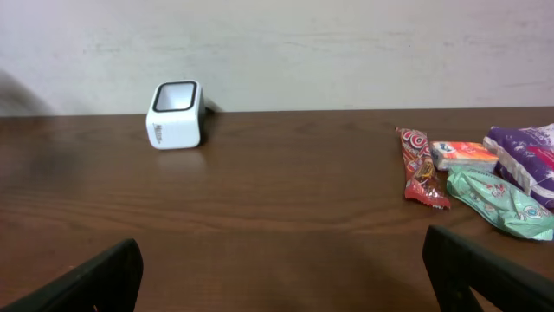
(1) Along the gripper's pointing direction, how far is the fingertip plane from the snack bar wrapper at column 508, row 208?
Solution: 17.3 centimeters.
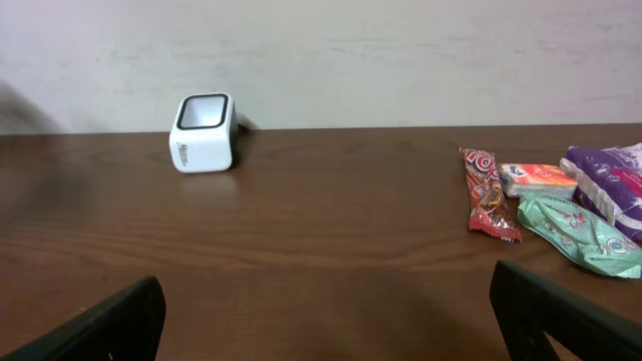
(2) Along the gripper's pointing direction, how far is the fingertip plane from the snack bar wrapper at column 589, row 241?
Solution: 17.3 centimeters.
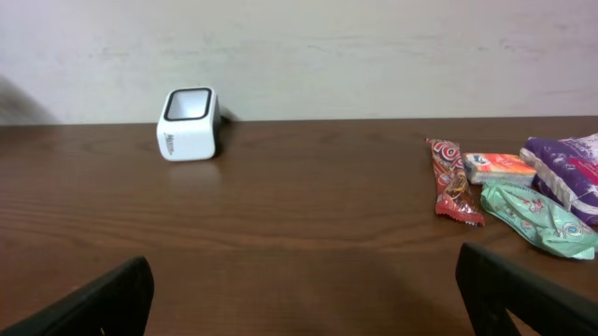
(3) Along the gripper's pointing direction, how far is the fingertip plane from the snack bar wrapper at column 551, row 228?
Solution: 16.9 centimeters.
